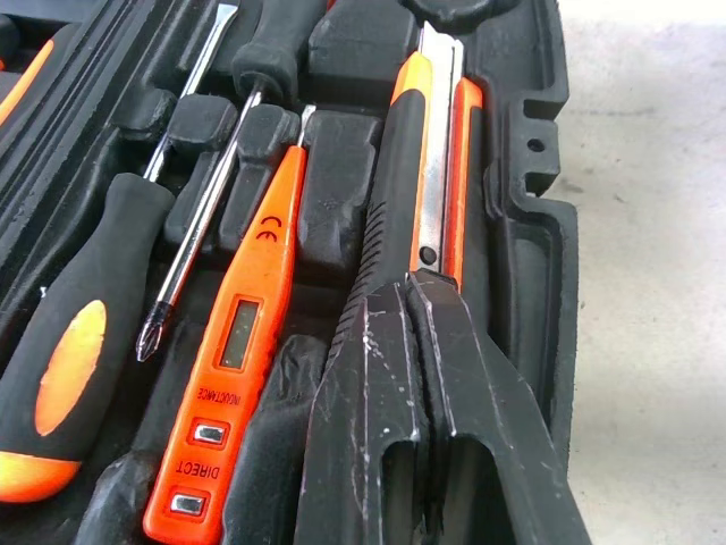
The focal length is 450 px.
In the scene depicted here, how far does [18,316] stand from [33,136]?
0.056 m

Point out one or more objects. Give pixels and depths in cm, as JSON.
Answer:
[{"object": "black-and-orange-handled screwdriver", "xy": [68, 353], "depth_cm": 10.5}, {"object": "thin all-orange screwdriver", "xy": [233, 353], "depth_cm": 10.7}]

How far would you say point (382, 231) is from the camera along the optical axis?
116 mm

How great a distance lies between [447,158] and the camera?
13.1 centimetres

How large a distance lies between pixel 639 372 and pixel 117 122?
0.171 meters

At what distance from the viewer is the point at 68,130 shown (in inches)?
5.21

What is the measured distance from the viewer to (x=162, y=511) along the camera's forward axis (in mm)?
92

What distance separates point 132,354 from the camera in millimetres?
116

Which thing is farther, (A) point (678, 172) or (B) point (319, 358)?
(A) point (678, 172)

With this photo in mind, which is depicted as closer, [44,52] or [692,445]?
[692,445]

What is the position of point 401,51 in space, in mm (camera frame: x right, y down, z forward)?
(12, -76, 153)

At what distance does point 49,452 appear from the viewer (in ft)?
0.325

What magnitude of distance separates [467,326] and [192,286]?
0.084m

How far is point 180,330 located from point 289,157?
0.059 meters

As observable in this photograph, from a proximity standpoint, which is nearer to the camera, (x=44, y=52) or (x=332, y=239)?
(x=332, y=239)

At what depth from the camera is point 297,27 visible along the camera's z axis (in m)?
0.155

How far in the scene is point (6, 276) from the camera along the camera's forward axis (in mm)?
115

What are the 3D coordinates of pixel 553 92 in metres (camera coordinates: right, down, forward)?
(0.057, -0.055, 0.135)
